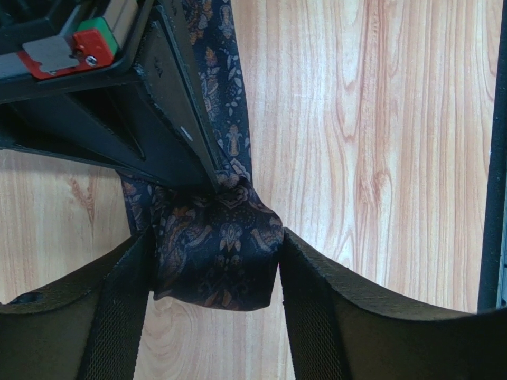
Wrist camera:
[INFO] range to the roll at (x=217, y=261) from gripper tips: 22 mm
